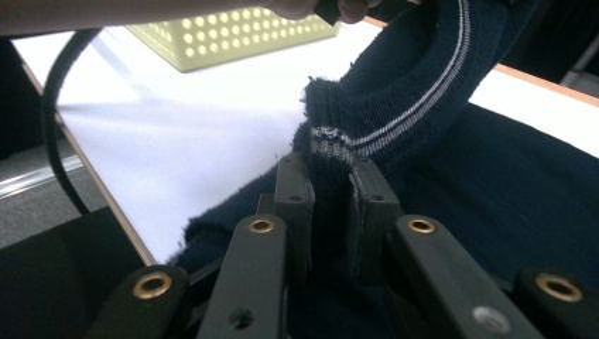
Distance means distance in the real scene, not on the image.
Point [109, 82] and point [482, 160] sit about 373 mm from each other.
The z-distance from the camera to point [506, 188] is 235 mm.
Along the camera's viewing axis, point [352, 191] is 91 mm out.
In terms of distance to the camera, between point [440, 108] and point [529, 218] the larger belongs to point [529, 218].
In this photo, of point [109, 82] and point [482, 160], the more distant one is point [109, 82].
